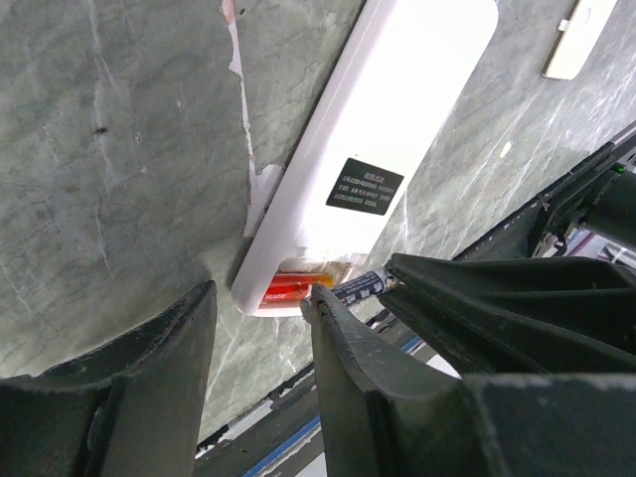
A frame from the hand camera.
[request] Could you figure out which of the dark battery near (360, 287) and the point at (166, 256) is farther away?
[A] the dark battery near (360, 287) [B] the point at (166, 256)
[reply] A
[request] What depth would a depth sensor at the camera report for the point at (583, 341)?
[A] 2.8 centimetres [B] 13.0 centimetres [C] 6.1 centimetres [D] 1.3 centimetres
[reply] B
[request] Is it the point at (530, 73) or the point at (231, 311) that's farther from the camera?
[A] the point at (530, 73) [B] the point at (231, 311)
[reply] A
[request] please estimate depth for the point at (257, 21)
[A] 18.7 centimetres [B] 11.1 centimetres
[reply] B
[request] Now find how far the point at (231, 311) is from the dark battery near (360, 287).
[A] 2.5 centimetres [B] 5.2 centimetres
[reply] B
